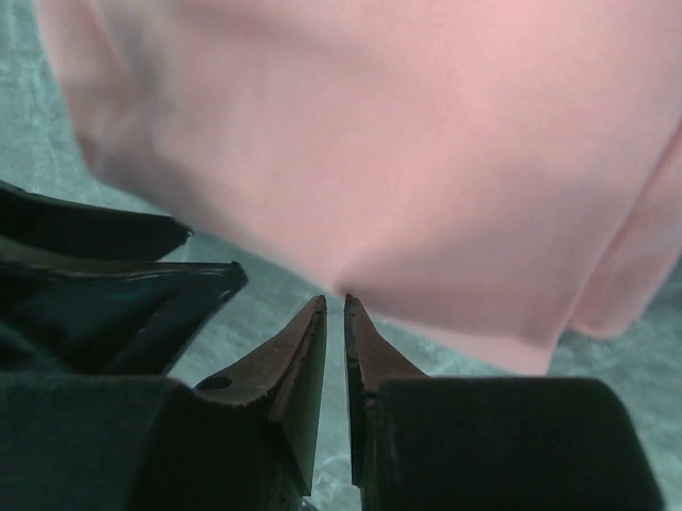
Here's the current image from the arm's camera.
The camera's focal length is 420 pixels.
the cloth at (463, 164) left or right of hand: right
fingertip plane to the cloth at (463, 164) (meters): 0.026
